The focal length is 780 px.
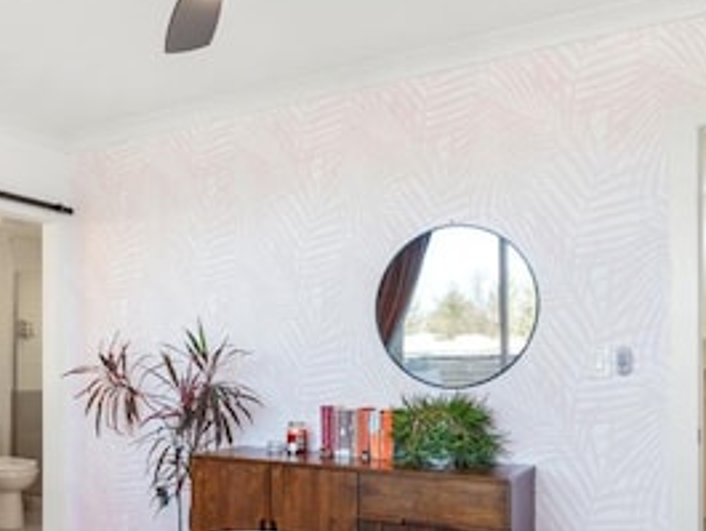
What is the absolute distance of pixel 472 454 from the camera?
3.06 meters

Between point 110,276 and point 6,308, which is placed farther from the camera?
point 6,308

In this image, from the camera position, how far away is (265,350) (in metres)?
3.73

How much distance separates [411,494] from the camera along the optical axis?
9.47ft

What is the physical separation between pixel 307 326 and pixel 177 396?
812 millimetres

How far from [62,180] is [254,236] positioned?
1.33 metres

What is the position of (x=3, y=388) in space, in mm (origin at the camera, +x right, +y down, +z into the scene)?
(-2794, 965, 5793)

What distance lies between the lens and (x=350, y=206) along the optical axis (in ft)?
12.0

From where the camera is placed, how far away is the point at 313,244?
369 centimetres

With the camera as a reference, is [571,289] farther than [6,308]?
No

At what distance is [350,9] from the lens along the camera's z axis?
122 inches

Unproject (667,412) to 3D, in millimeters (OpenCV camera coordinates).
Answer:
(1123, 553, 2992)

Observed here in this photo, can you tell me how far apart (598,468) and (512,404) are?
401mm

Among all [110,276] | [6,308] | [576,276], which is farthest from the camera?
[6,308]

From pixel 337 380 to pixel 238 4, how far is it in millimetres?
1625

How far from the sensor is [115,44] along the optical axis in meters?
3.24

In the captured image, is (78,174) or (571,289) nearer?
(571,289)

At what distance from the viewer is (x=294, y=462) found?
3101 mm

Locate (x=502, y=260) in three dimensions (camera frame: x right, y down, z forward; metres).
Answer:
(0.59, 0.00, 3.37)

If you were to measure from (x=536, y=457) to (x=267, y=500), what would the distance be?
3.59 feet

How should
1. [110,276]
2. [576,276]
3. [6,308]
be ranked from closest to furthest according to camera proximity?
[576,276]
[110,276]
[6,308]

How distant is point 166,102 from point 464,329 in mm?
1873

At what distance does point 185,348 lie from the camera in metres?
3.91
